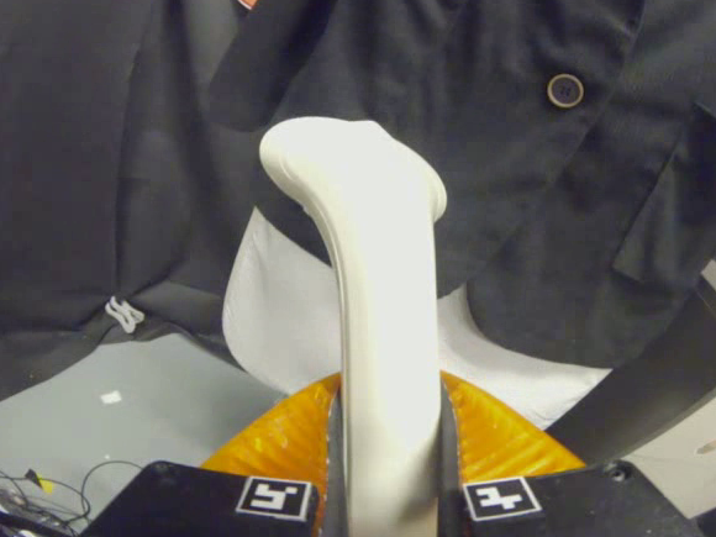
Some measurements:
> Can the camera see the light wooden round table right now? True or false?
False
> Report the depth value at the shirt located at (510, 14). Use mm.
159 mm
